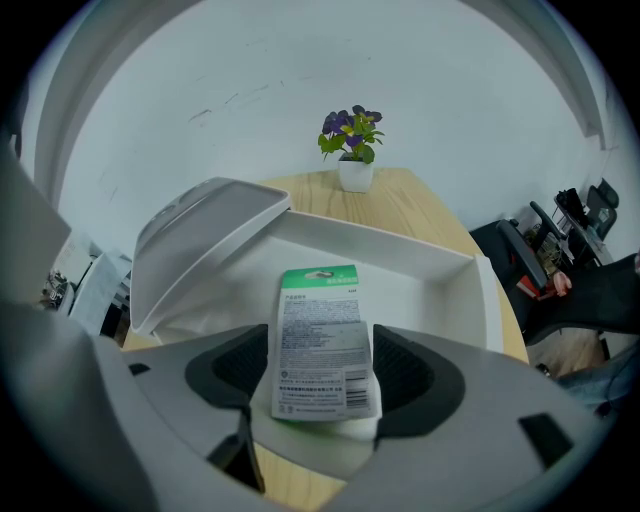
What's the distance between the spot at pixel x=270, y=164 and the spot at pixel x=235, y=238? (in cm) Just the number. 37.1
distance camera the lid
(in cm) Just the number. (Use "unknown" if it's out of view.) 12.0
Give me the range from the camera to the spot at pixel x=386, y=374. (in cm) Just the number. 6.5
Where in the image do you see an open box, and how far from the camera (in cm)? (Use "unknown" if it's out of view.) x=434, y=285, 14.0 cm
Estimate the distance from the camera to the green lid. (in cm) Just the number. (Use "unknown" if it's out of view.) unknown
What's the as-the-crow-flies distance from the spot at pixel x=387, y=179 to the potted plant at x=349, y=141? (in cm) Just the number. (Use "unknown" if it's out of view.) 16.8
